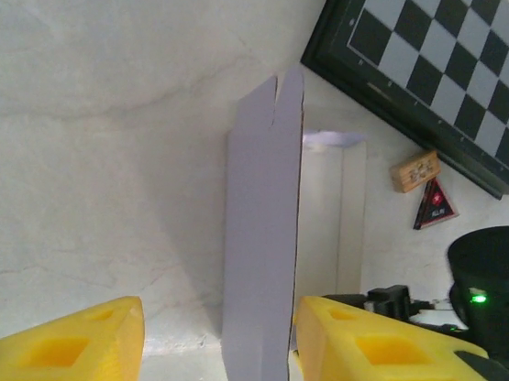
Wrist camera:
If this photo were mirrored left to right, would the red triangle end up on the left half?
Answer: yes
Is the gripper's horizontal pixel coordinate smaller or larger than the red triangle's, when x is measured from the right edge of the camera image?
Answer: larger
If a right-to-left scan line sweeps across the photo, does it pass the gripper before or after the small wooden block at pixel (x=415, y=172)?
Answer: after
